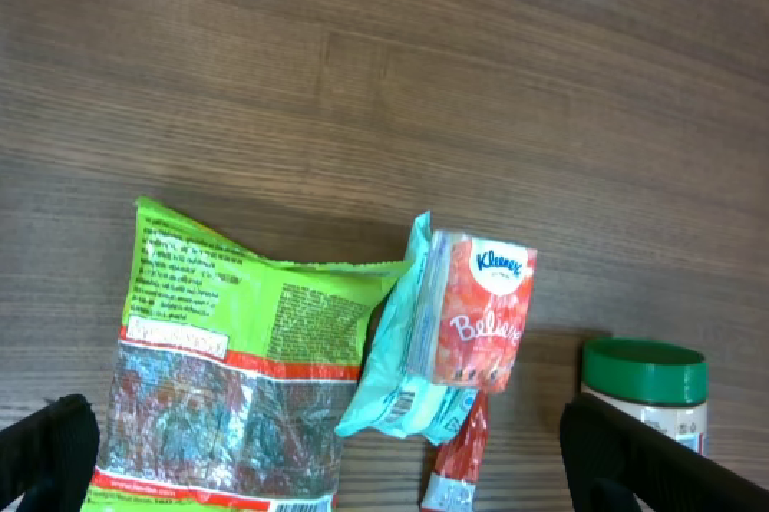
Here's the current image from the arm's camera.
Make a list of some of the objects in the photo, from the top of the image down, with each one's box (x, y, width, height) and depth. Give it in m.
1. green plastic food bag: [83, 198, 323, 314], 0.232 m
2. light blue wipes packet: [336, 212, 142, 234], 0.242 m
3. red snack wrapper: [407, 231, 130, 162], 0.217 m
4. jar with green lid: [581, 338, 126, 117], 0.262 m
5. red snack wrapper: [422, 392, 67, 120], 0.285 m

